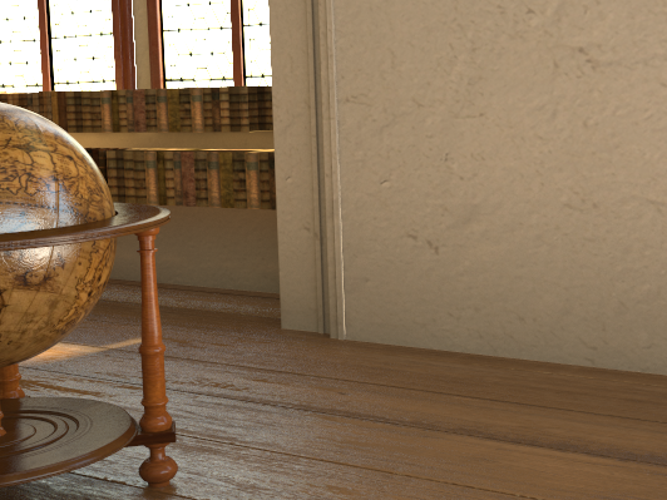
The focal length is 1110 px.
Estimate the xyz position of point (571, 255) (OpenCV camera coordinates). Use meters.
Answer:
(1.17, 0.03, 5.41)

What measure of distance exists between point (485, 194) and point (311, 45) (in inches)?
54.8

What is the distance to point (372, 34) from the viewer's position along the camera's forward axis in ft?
19.4

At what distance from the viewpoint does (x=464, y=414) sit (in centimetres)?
476

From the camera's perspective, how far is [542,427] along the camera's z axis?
177 inches

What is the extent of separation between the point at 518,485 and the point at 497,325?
189cm

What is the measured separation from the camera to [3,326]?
3.60 m

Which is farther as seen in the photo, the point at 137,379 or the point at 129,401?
the point at 137,379

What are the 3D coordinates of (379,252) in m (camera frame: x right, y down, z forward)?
(0.25, 0.01, 6.08)

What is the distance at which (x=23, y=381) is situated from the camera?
18.7 ft

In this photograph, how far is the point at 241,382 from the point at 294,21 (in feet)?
6.97

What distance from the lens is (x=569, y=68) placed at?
5279 mm

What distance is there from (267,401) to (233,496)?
1.18 meters

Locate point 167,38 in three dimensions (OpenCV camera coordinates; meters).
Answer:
(-1.19, -1.53, 8.11)

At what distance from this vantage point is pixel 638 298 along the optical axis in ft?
17.2

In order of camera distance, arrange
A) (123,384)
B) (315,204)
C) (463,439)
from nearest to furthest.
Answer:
(463,439), (123,384), (315,204)

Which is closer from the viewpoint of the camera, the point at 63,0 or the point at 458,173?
the point at 458,173

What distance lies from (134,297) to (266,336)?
69.3 inches

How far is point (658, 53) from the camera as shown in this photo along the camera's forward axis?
16.4 ft

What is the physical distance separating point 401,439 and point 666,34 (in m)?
2.21

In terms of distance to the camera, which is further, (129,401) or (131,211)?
(129,401)

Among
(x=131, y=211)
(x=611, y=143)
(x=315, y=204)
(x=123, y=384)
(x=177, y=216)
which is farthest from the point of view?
(x=177, y=216)

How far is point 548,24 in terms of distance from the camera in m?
5.31
